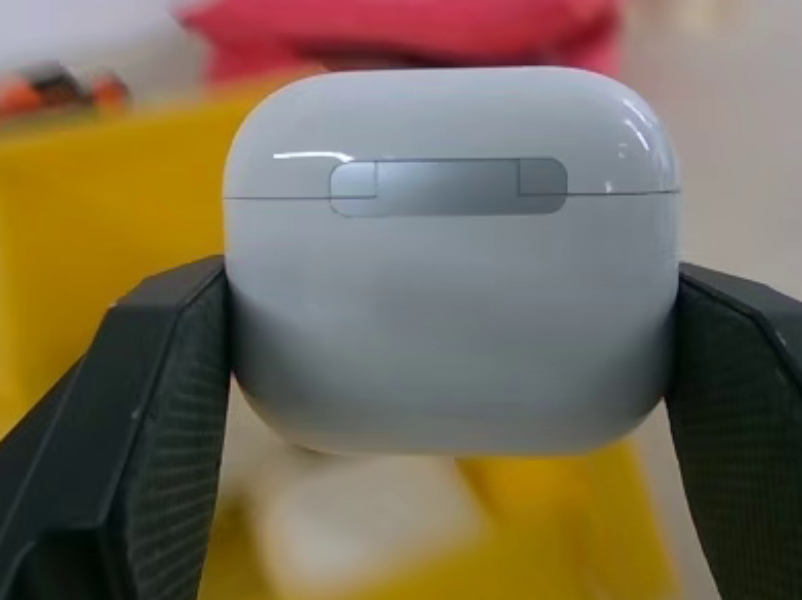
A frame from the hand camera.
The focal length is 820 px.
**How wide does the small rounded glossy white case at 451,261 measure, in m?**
0.051 m

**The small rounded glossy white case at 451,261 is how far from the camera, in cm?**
8.9 cm

